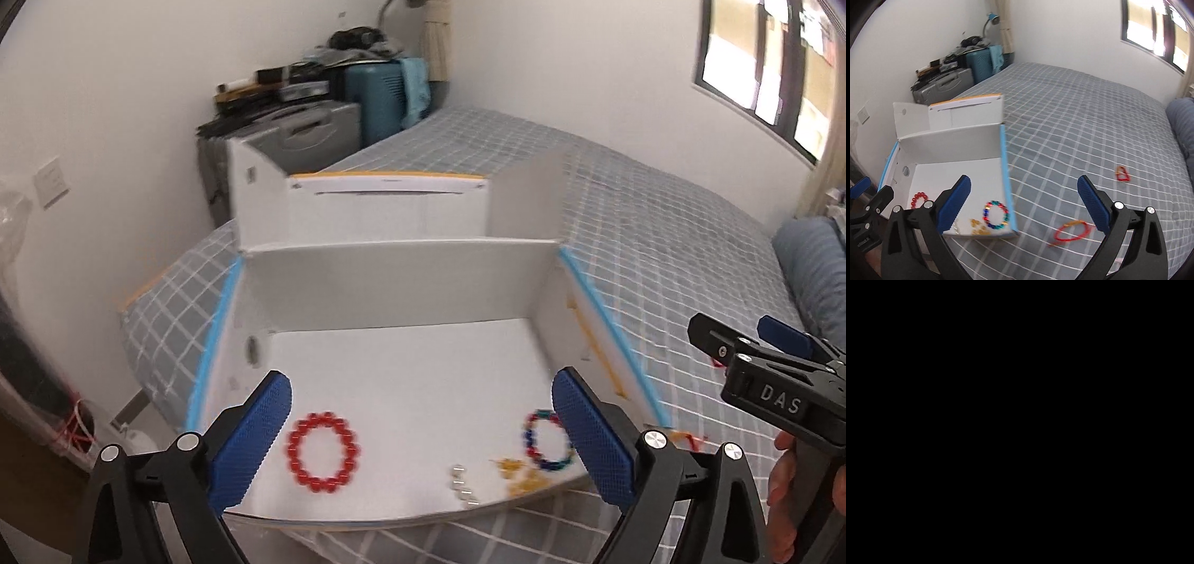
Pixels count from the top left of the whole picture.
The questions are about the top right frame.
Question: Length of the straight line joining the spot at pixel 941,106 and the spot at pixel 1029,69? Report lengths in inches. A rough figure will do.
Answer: 32 in.

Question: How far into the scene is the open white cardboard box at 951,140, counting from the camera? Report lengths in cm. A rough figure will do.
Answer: 31 cm.

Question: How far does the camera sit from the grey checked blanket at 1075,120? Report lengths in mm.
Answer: 546 mm.

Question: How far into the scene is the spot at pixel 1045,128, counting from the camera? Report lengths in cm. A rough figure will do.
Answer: 50 cm.

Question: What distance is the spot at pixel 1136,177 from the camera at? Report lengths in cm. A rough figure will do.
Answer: 31 cm.

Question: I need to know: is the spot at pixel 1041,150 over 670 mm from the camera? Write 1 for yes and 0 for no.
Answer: 0

